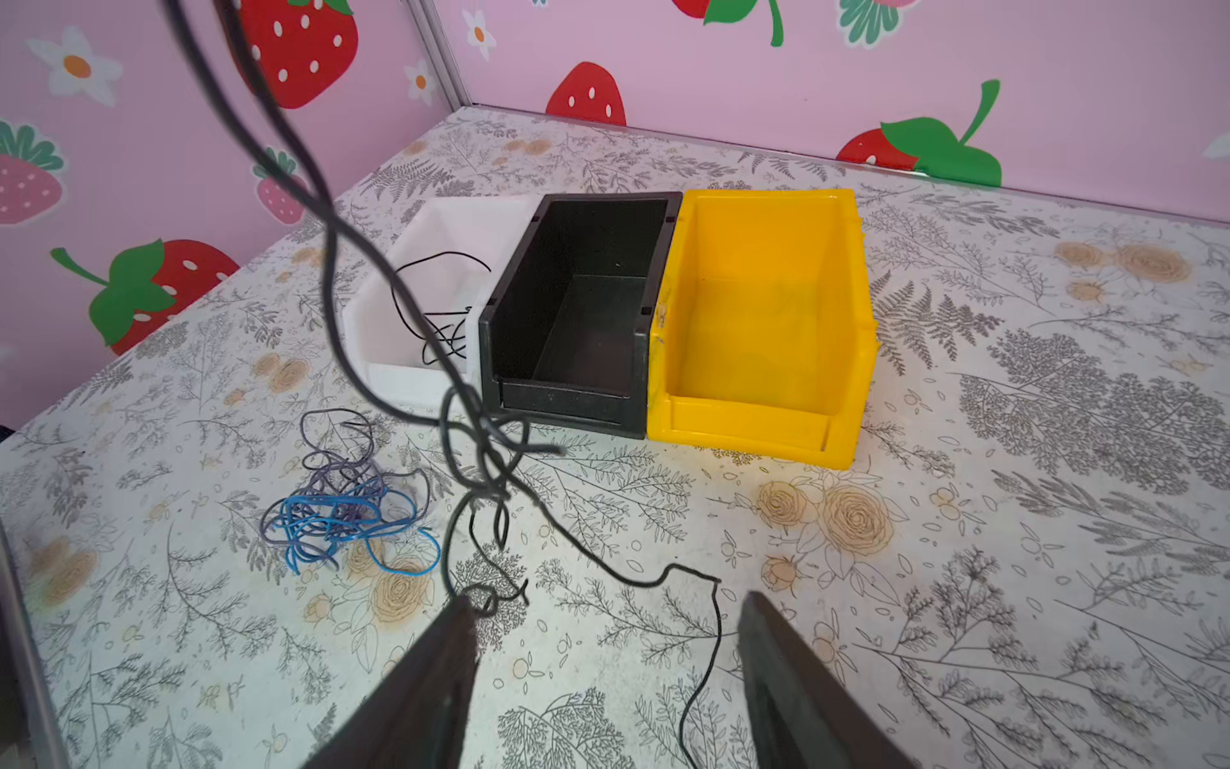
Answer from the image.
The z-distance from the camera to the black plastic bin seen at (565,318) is 15.4 inches.
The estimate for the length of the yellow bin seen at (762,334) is 7.2 inches.
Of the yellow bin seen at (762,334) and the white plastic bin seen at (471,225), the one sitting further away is the white plastic bin.
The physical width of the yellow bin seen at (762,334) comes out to 4.8 inches.
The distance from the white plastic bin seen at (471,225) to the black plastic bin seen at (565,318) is 5.0 inches.
